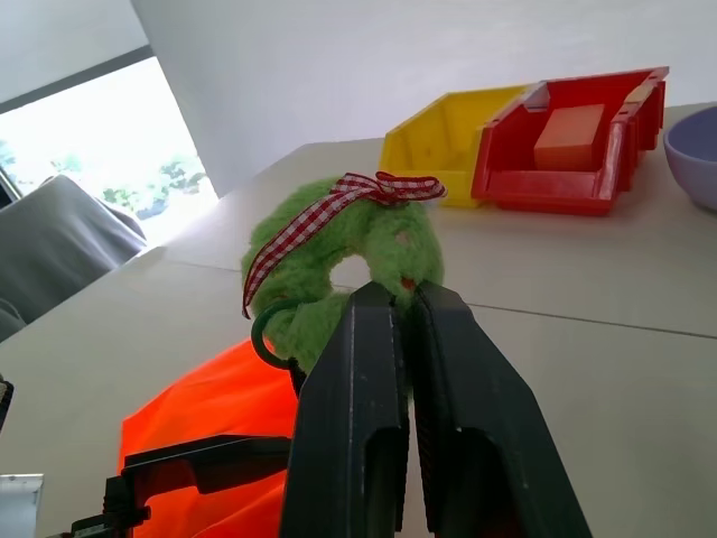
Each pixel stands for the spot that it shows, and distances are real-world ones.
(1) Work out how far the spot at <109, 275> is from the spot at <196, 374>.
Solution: about 408 millimeters
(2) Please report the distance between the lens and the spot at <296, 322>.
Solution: about 111 millimeters
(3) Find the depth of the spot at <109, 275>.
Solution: about 659 millimeters
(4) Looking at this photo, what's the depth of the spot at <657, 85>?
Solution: about 419 millimeters
